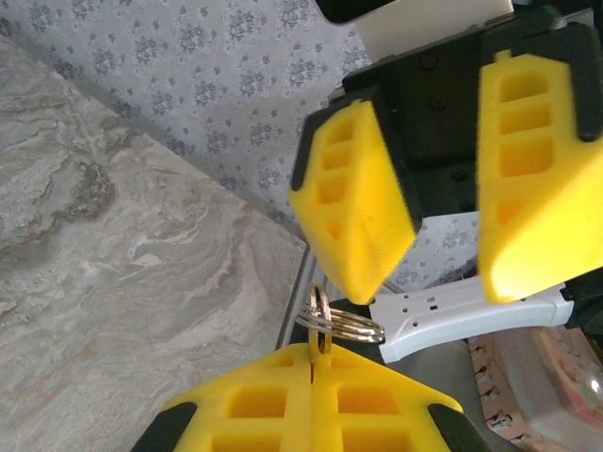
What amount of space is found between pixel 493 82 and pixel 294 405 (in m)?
0.093

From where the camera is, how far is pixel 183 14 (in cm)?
57.5

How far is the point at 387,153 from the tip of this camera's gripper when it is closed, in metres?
0.077

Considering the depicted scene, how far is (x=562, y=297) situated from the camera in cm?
35.8

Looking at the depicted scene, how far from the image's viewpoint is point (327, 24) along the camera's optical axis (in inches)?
21.55

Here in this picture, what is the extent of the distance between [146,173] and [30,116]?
0.543 feet

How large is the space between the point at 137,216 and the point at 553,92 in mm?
510

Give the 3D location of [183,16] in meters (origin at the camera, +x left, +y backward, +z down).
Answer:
(0.193, -0.576, -0.331)

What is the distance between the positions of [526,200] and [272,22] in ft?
1.900

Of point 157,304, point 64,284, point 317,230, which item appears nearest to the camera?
point 317,230

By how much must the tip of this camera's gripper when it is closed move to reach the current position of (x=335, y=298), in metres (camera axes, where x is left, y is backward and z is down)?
(-0.050, -0.545, 0.088)

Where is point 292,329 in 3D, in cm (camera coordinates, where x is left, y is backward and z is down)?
(2.0, -54.0, 15.0)

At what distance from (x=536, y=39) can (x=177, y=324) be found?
43.5cm

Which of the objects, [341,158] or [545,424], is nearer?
[341,158]

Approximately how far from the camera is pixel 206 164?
711 mm

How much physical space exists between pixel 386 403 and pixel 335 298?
1.889ft

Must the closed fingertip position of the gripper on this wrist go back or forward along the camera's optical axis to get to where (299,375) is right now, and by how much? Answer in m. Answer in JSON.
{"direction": "back", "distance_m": 0.020}

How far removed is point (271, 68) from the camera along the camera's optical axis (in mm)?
596

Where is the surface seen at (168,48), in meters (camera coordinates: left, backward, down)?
(0.228, -0.607, -0.295)

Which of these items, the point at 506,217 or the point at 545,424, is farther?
the point at 545,424

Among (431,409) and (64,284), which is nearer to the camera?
(431,409)

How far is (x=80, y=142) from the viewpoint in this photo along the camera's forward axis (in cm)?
52.9

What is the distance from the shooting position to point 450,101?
131 mm

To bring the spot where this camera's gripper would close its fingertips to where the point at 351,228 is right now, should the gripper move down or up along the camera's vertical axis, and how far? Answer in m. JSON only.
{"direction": "up", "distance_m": 0.035}

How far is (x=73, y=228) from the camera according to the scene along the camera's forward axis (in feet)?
1.436

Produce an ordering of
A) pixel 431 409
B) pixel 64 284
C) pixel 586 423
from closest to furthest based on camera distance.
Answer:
pixel 431 409
pixel 64 284
pixel 586 423

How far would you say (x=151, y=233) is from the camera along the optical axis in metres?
0.502
